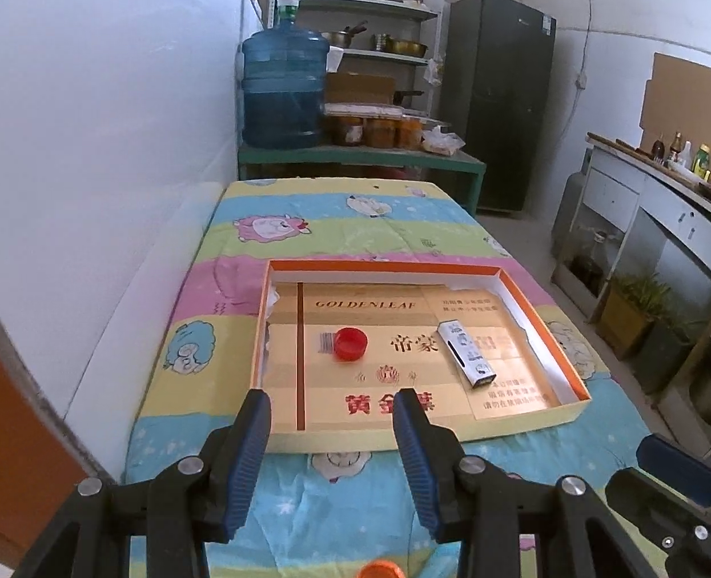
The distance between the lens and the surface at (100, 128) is nineteen centimetres.
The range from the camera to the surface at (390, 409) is twenty-eight centimetres.
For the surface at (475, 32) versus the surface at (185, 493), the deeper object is the surface at (475, 32).
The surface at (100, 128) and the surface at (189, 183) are twenty-seven centimetres apart.
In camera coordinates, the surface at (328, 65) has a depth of one hundred eighteen centimetres.
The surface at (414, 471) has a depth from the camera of nine centimetres.
